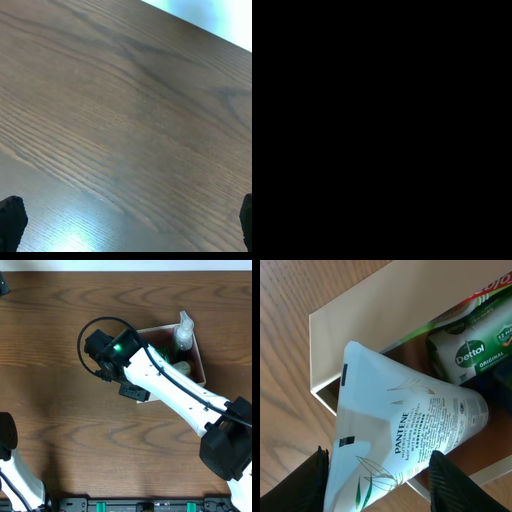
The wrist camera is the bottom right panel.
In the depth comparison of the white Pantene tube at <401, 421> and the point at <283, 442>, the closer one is the white Pantene tube at <401, 421>.
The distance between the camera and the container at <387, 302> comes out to 127 mm.
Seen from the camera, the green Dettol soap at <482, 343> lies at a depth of 190 mm.
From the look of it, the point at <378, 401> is 93 mm from the camera.
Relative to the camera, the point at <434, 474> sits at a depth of 87 mm.
